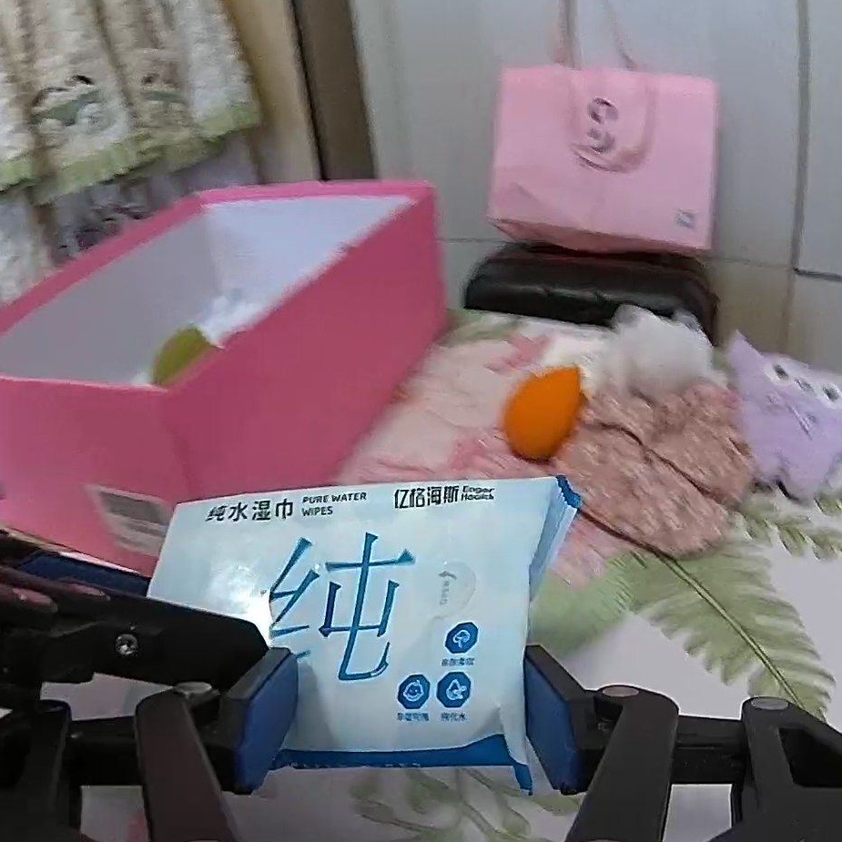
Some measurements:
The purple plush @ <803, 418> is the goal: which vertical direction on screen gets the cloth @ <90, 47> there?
Down
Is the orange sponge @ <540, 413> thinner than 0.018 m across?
Nope
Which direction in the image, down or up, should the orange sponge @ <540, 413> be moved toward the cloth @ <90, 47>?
Up
